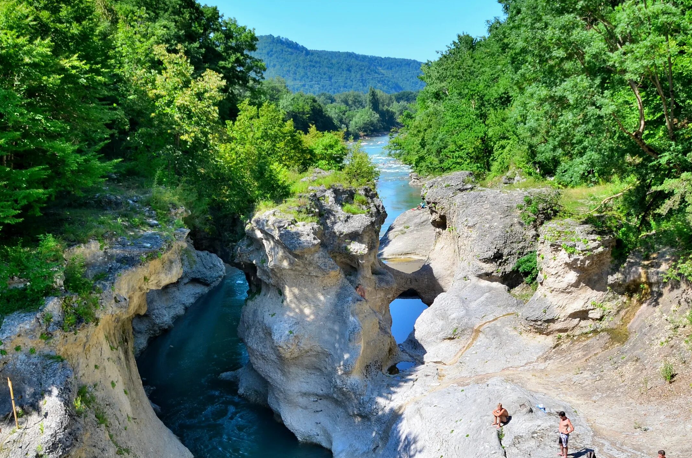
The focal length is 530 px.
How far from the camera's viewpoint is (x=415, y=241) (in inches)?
1655

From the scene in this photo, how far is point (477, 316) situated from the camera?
76.4 feet

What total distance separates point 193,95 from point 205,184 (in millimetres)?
4275

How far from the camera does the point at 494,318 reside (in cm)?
2272

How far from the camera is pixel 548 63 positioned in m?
18.6

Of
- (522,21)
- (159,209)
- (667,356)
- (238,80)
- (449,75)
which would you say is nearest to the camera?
(667,356)

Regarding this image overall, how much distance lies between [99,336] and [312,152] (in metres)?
26.3

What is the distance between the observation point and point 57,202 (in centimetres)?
1702

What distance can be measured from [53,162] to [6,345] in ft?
18.1

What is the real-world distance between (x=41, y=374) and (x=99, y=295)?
265 cm

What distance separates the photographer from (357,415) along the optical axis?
1978cm

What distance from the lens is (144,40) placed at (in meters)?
28.7

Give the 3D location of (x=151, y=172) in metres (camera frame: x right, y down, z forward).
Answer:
(-8.59, -2.49, 23.24)

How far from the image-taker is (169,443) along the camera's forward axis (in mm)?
18026

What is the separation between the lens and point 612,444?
544 inches

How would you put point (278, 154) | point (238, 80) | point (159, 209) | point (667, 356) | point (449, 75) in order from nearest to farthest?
1. point (667, 356)
2. point (159, 209)
3. point (278, 154)
4. point (238, 80)
5. point (449, 75)

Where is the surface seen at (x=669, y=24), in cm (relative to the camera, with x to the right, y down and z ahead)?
(941, -596, 1531)

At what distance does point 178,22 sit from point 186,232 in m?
22.2

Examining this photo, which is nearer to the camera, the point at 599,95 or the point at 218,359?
the point at 599,95

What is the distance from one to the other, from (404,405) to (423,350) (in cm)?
613

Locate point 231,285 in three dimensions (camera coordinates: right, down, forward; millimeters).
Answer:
(-8077, 3975, 37025)

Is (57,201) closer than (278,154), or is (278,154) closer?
(57,201)

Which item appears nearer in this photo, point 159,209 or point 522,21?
point 159,209
